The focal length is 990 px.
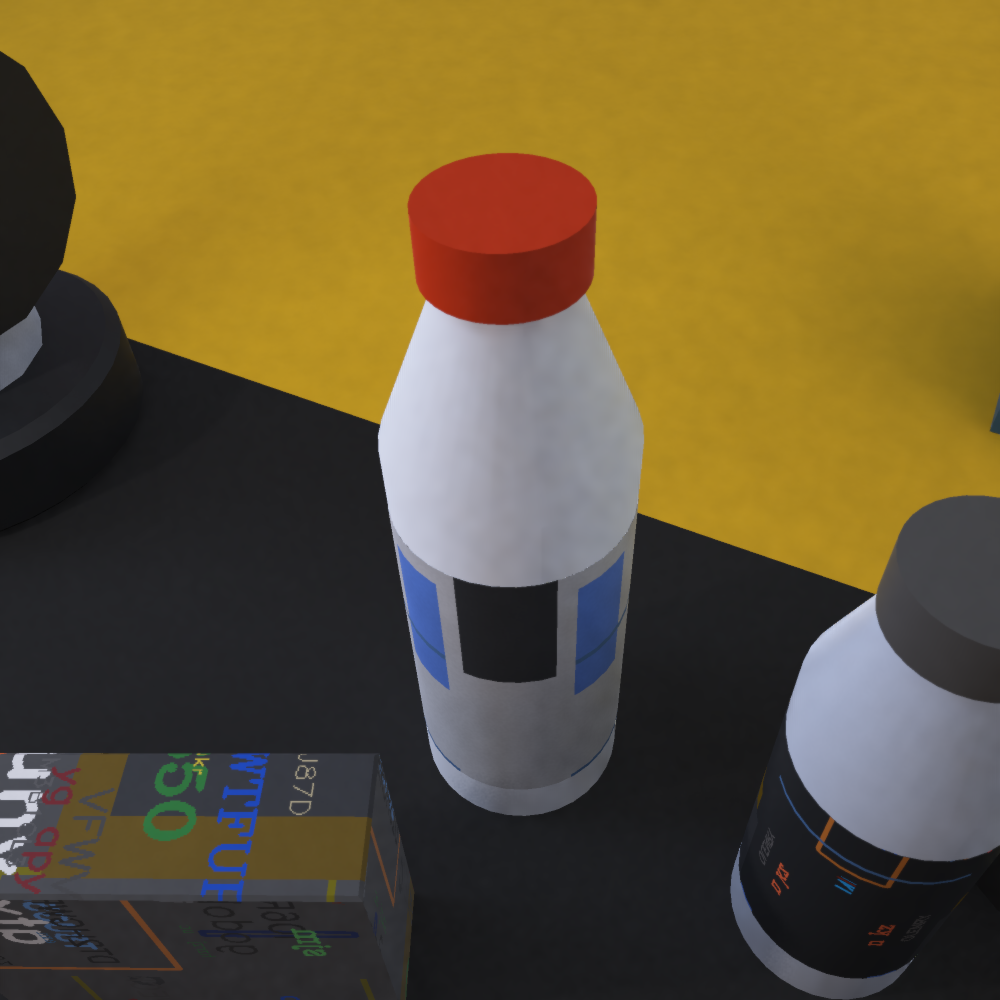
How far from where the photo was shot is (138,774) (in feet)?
0.634

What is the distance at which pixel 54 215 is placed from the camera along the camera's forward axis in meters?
0.305

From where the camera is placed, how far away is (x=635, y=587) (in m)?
0.310

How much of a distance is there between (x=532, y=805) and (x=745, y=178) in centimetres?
184.4

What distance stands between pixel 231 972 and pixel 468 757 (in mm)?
70

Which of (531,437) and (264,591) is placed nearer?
(531,437)

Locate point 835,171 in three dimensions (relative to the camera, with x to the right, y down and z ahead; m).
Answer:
(0.644, -0.630, 1.907)

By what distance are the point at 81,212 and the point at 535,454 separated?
1.985 meters

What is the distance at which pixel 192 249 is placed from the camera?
180.1cm

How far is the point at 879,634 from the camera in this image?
0.525ft

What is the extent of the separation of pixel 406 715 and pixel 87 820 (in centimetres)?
10.8

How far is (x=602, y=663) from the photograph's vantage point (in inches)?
8.76

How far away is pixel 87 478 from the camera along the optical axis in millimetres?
343

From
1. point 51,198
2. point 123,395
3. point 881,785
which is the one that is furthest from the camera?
point 123,395

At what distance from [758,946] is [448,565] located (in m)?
0.123

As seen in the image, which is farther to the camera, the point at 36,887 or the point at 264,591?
the point at 264,591

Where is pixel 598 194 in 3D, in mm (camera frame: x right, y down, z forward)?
(186, -578, 1881)

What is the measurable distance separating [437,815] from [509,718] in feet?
0.175

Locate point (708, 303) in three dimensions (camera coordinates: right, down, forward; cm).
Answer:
(34.4, -32.4, 163.9)

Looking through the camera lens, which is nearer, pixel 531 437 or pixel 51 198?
pixel 531 437

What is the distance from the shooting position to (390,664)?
29.4cm

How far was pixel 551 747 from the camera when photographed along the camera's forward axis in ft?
0.774

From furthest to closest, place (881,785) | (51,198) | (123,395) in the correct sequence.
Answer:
(123,395), (51,198), (881,785)
